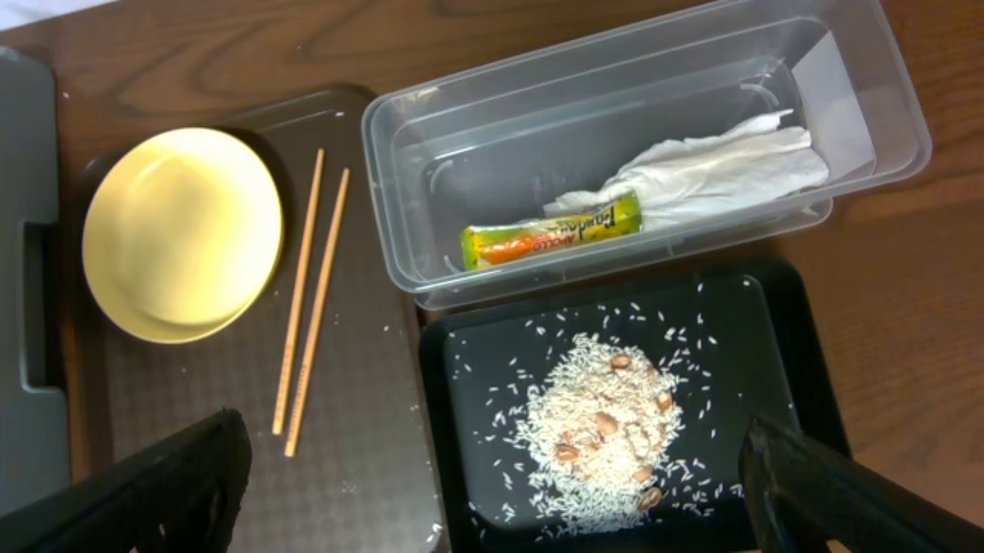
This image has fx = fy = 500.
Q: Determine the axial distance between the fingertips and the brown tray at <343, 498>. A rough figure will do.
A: about 8 in
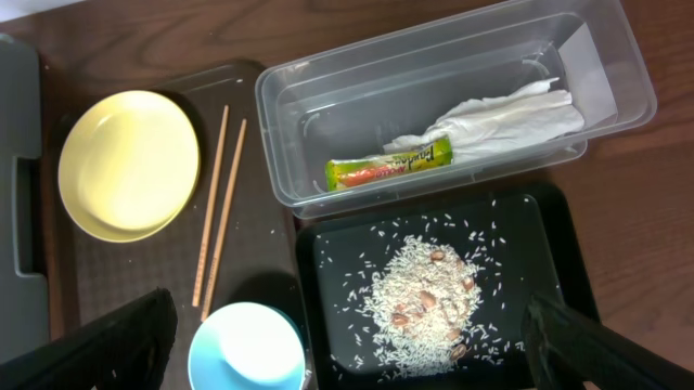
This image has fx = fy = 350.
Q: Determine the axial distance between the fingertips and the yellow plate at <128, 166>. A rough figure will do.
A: about 13 in
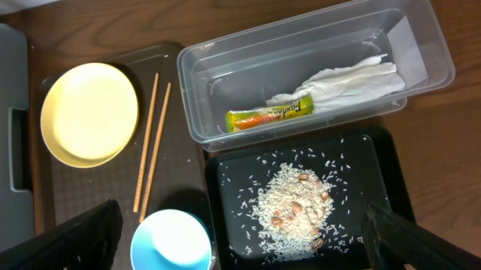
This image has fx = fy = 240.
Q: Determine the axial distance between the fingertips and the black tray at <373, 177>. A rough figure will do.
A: about 9 in
